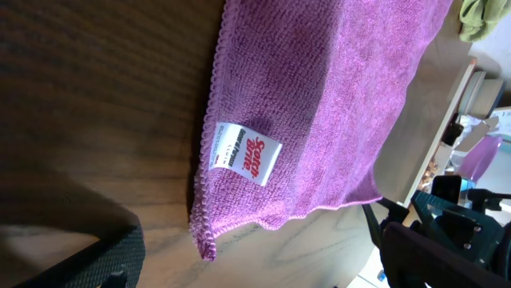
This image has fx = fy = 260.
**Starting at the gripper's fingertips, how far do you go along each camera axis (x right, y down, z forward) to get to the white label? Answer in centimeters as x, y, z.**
[-0.4, -3.1, 1.4]

